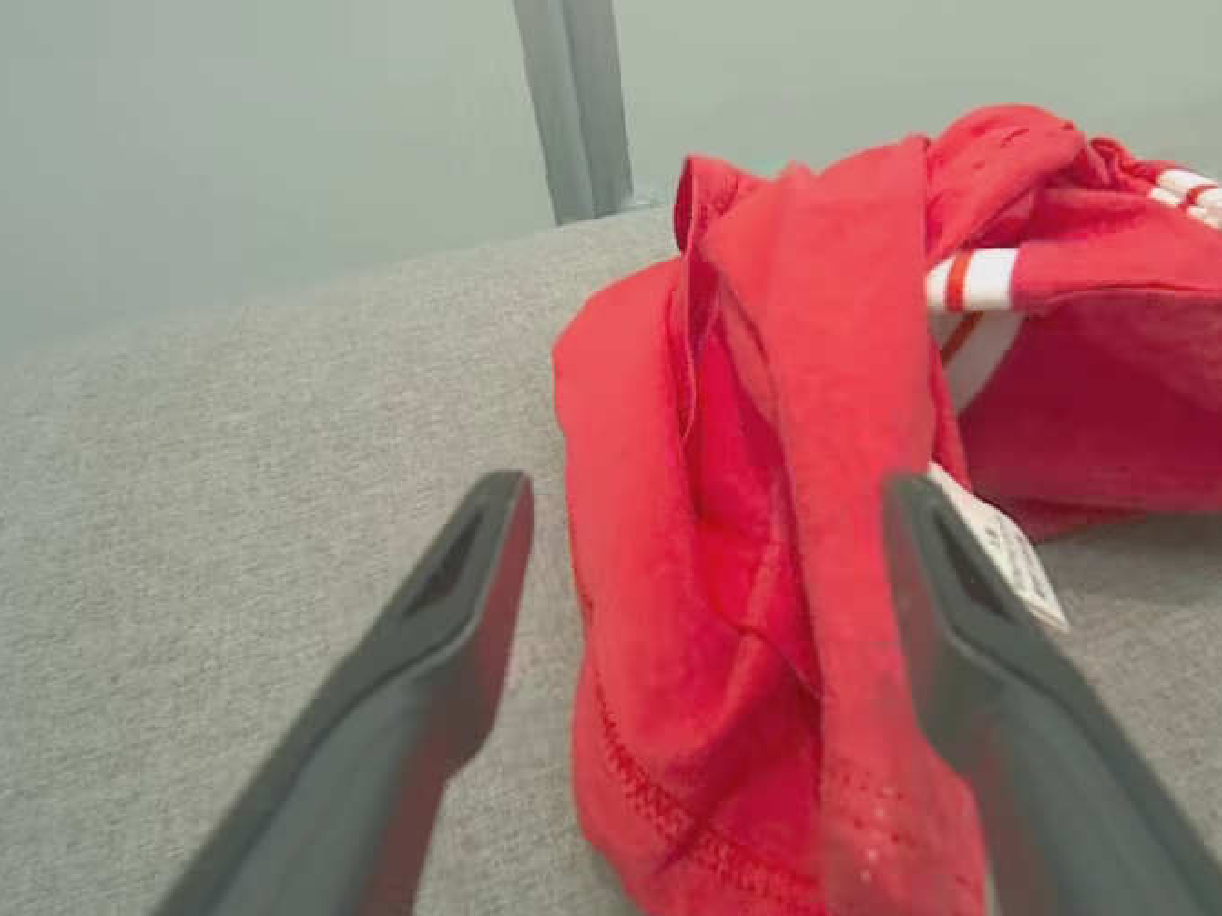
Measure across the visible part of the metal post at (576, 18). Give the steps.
Real size ≈ 6.9 cm
Edges: (519, 25), (613, 15)
Size in pixels = √((613 - 519)² + (25 - 15)²) = 95 px
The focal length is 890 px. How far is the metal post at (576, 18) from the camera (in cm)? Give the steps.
Depth = focal length × real size / size in pixels = 890 × 6.9 / 95 = 64.6 cm
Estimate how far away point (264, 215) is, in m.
0.630
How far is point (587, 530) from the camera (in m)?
0.193
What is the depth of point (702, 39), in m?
0.673
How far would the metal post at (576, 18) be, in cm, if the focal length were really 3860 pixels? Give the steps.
Depth = focal length × real size / size in pixels = 3860 × 6.9 / 95 = 280.4 cm
